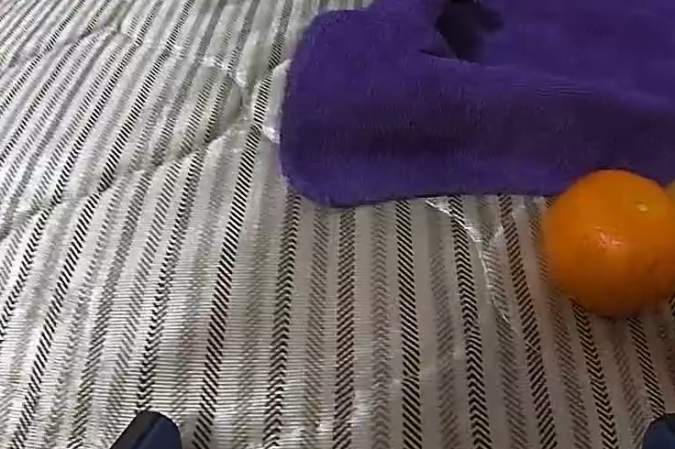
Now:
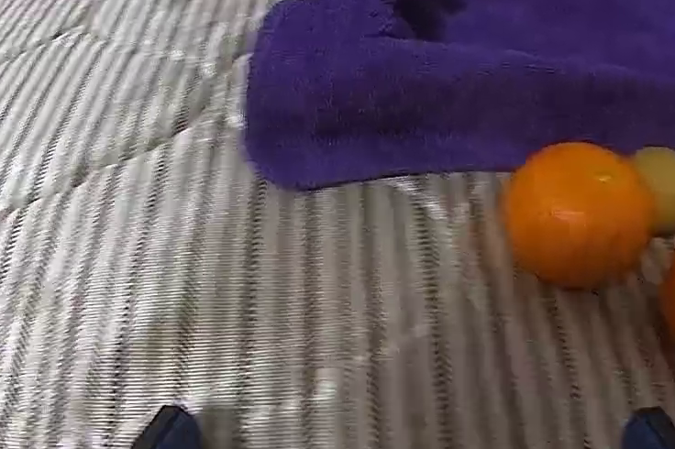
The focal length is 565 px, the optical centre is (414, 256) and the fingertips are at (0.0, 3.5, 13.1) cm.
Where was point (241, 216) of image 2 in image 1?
[275, 230]
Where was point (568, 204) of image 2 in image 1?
[608, 231]
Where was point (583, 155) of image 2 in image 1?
[622, 183]
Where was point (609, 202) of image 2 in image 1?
[647, 231]
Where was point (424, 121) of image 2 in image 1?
[461, 141]
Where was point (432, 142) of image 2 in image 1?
[468, 163]
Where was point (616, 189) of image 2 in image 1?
[654, 218]
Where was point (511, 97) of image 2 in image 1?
[543, 121]
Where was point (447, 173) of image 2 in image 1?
[482, 195]
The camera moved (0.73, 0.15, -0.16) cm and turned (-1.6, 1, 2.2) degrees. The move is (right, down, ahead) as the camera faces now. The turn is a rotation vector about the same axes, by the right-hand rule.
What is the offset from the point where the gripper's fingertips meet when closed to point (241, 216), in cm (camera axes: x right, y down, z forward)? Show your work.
Match in image 1: (275, 230)
Lens distortion: too large to triangulate
Depth ≈ 15.6 cm
Right of the camera = (x − centre x) × depth / focal length = (241 − 414) × 15.6 / 565 = -4.8 cm
Down from the camera = (y − centre y) × depth / focal length = (216 − 256) × 15.6 / 565 = -1.1 cm
From the fingertips = (right, down, depth) − fingertips = (-4.8, -1.1, 15.6) − (0.0, 3.5, 13.1) = (-4.8, -4.6, 2.5) cm
Is that point where the fingertips would close? no
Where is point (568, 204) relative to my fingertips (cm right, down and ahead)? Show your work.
Match in image 1: (608, 231)
Lens distortion: too large to triangulate
Depth ≈ 13.6 cm
Right of the camera = (x − centre x) × depth / focal length = (568 − 414) × 13.6 / 565 = 3.7 cm
Down from the camera = (y − centre y) × depth / focal length = (204 − 256) × 13.6 / 565 = -1.3 cm
From the fingertips = (right, down, depth) − fingertips = (3.7, -1.3, 13.6) − (0.0, 3.5, 13.1) = (3.7, -4.8, 0.5) cm
Is that point where the fingertips would close? no
